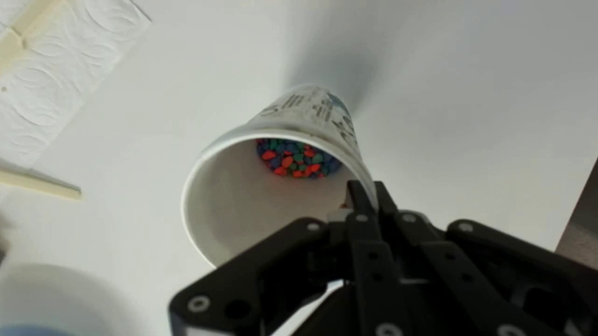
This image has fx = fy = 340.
I'd like the distance from the camera to the spot at pixel [50, 233].
1) 32.4 cm 2) 52.8 cm 3) 86.1 cm 4) 19.9 cm

1)

Please tell me whether the spot at pixel [277, 218] or the spot at pixel [383, 139] is farther from the camera.
1) the spot at pixel [277, 218] 2) the spot at pixel [383, 139]

2)

Please give distance of the spot at pixel [50, 233] from the spot at pixel [129, 247].
1) 5.0 cm 2) 7.4 cm

2)

depth of the spot at pixel [331, 227]
1) 12.9 cm 2) 22.7 cm 3) 40.0 cm

1)

How far is the spot at pixel [277, 218] to the spot at pixel [383, 139]?
1) 11.6 cm 2) 3.2 cm 3) 7.6 cm 4) 4.9 cm

1)

